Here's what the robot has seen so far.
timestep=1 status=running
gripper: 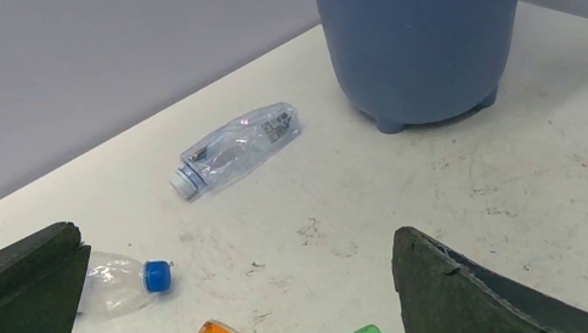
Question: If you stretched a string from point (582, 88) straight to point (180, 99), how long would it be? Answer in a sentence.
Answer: The estimated distance from point (180, 99) to point (582, 88) is 0.54 m.

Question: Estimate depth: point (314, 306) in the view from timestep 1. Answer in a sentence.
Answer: From the lens, point (314, 306) in the view from timestep 1 is about 0.48 m away.

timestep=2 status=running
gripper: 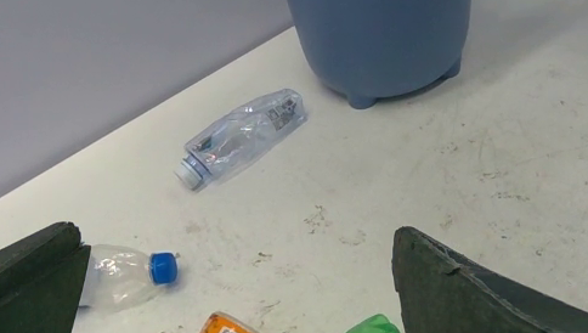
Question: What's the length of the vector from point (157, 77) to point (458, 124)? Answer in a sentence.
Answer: The distance from point (157, 77) to point (458, 124) is 0.42 m.

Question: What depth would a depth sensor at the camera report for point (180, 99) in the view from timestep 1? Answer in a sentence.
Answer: The distance between the lens and point (180, 99) in the view from timestep 1 is 0.80 m.

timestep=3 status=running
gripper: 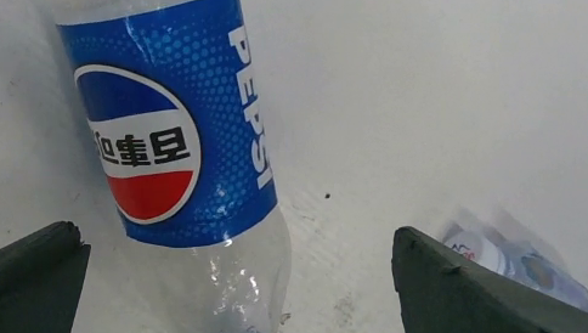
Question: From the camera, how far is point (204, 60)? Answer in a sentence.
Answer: Point (204, 60) has a depth from the camera of 0.15 m.

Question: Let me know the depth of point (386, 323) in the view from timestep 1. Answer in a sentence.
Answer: In camera coordinates, point (386, 323) in the view from timestep 1 has a depth of 0.46 m.

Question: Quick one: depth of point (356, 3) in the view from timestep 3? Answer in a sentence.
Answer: Point (356, 3) in the view from timestep 3 has a depth from the camera of 0.24 m.

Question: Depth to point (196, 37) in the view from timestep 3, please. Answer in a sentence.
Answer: Looking through the camera, point (196, 37) in the view from timestep 3 is about 0.15 m away.

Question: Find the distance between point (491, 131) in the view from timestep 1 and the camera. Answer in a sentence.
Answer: Point (491, 131) in the view from timestep 1 appears at a camera distance of 0.62 m.

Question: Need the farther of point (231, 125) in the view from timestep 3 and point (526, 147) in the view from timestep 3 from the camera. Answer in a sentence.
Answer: Of point (231, 125) in the view from timestep 3 and point (526, 147) in the view from timestep 3, the one with the larger depth is point (526, 147) in the view from timestep 3.

